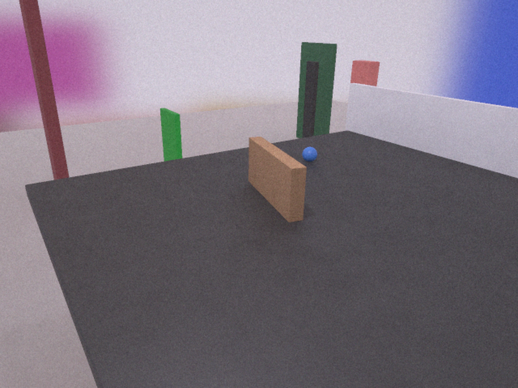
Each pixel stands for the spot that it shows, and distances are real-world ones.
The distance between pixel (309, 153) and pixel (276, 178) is 312 mm.
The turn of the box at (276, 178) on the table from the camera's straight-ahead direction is 21°.
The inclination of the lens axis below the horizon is 23°.
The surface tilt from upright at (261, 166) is 0°.
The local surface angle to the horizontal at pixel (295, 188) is 90°.
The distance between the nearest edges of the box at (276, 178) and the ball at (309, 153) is 181 mm.
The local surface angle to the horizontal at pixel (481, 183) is 0°.
